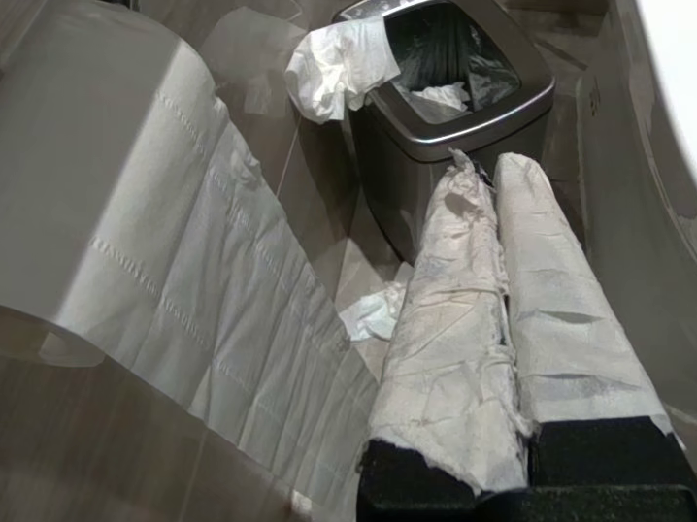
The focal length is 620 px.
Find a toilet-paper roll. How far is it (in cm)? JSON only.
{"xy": [94, 226], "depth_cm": 17.7}
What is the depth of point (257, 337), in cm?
28.7
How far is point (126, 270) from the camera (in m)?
0.188
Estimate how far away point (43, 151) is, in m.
0.176
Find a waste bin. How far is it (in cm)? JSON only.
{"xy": [465, 53], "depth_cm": 72.9}
